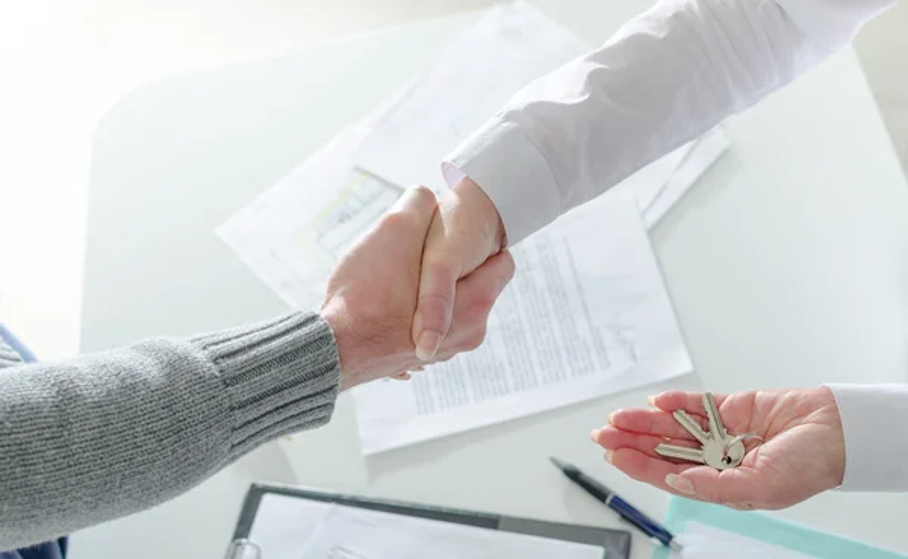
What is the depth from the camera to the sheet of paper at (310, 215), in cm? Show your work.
Edge pixels: (220, 238), (368, 122)
Real size parallel to the image plane ≈ 21.9 cm
Size in pixels = sqrt((368 - 220)^2 + (238 - 122)^2) = 188 px
Focal length ≈ 900 px
Distance = focal length * real size / size in pixels = 900 * 21.9 / 188 = 104.8 cm
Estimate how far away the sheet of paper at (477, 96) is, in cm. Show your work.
Edge pixels: (381, 179), (548, 17)
Real size parallel to the image plane ≈ 28.2 cm
Size in pixels = sqrt((548 - 381)^2 + (179 - 17)^2) = 233 px
Distance = focal length * real size / size in pixels = 900 * 28.2 / 233 = 108.9 cm
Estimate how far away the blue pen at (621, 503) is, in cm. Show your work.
Edge pixels: (550, 458), (680, 549)
Real size parallel to the image plane ≈ 14.5 cm
Size in pixels = sqrt((680 - 550)^2 + (549 - 458)^2) = 159 px
Distance = focal length * real size / size in pixels = 900 * 14.5 / 159 = 82.1 cm
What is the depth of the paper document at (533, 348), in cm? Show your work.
Edge pixels: (354, 393), (674, 309)
Real size parallel to the image plane ≈ 33.8 cm
Size in pixels = sqrt((674 - 354)^2 + (393 - 309)^2) = 331 px
Distance = focal length * real size / size in pixels = 900 * 33.8 / 331 = 91.9 cm
